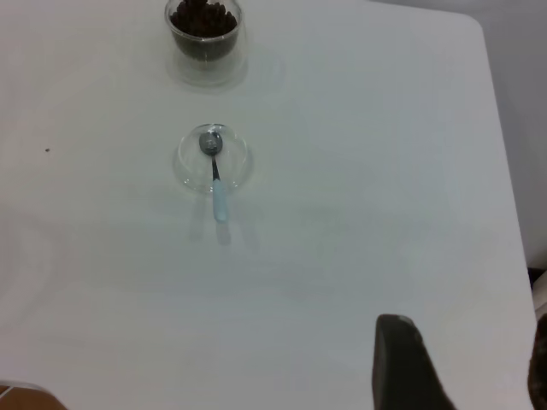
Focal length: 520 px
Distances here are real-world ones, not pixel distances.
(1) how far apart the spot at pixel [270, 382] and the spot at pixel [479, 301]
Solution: It's about 0.217m.
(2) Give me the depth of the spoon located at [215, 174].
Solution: That's 0.549m.
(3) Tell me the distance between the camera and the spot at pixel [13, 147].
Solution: The depth is 0.544m.
